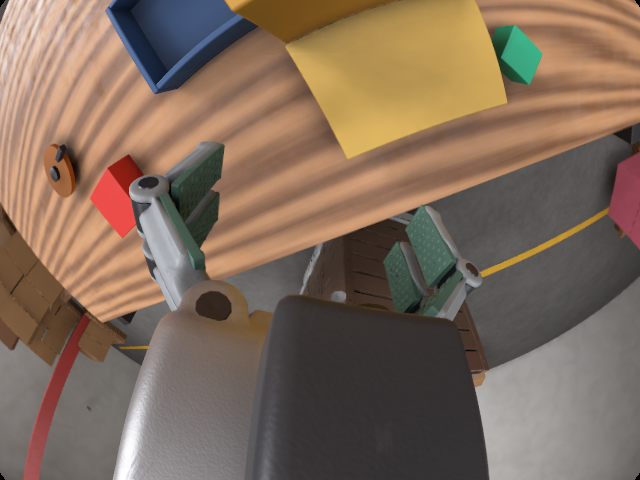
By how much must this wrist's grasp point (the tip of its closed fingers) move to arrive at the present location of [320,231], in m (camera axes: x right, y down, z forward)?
(0.003, 0.006, 0.194)

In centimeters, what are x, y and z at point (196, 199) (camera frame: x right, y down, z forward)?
(-5.5, -1.8, 9.5)

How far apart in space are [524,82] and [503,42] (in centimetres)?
5.0

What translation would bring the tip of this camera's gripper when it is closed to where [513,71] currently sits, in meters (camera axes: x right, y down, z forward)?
(0.205, -0.159, 0.010)

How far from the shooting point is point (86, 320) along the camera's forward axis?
7.483ft

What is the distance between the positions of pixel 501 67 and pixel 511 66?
0.02 metres

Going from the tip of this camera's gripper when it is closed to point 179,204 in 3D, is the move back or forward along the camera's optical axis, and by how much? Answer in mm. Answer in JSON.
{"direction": "back", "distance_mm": 55}

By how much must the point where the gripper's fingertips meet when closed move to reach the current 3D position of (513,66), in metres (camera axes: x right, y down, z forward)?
(0.200, -0.160, 0.004)

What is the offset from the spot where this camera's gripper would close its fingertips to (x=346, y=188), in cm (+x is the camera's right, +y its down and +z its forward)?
(3.5, -4.6, 15.1)

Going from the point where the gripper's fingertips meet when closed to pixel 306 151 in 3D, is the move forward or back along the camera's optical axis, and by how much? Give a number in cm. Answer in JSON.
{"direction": "forward", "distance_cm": 12.3}

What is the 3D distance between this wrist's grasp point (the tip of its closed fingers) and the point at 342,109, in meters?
0.11

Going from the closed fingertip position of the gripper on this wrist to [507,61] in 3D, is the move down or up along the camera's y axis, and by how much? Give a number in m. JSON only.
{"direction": "up", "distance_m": 0.162}

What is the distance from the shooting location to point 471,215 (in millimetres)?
1177

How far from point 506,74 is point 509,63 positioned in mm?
34

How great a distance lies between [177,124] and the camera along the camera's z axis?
23.4 cm

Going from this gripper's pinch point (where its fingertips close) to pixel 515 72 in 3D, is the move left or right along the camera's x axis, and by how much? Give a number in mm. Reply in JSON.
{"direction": "right", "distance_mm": 206}

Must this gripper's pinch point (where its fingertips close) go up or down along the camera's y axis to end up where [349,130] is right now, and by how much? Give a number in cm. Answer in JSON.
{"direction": "up", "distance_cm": 7.9}

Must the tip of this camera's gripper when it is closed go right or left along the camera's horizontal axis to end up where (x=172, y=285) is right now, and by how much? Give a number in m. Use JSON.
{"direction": "left", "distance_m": 0.036}

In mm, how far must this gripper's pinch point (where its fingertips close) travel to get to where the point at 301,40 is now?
145

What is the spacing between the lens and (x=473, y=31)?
11.9 centimetres
